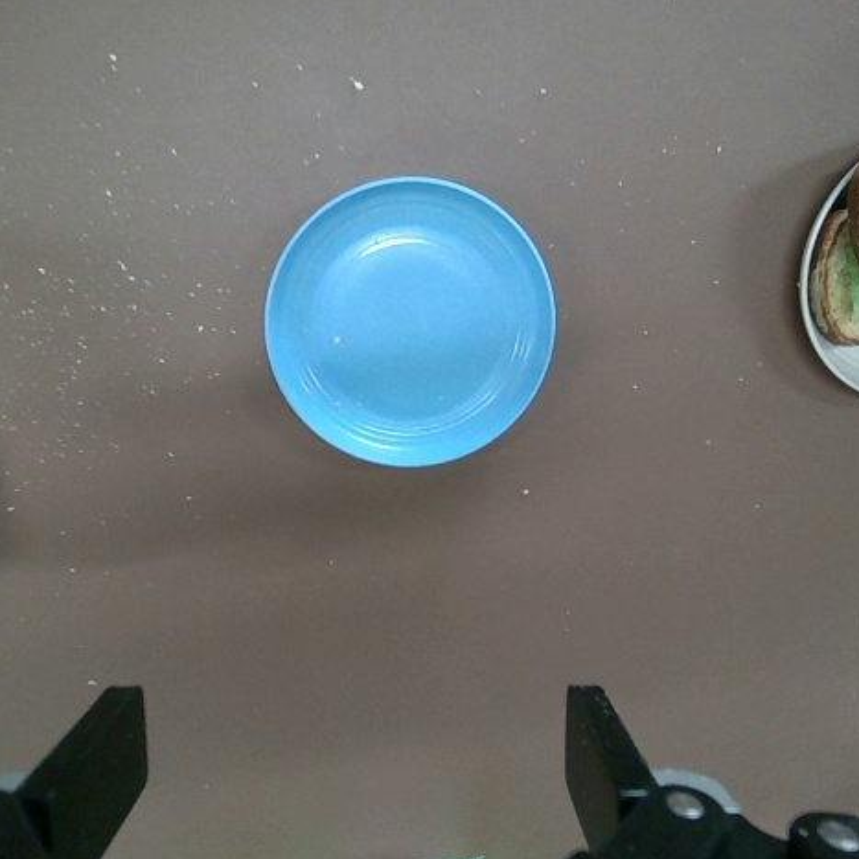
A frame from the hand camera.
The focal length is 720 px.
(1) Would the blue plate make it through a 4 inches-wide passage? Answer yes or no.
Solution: No
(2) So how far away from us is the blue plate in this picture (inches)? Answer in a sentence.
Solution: Its depth is about 19.8 inches.
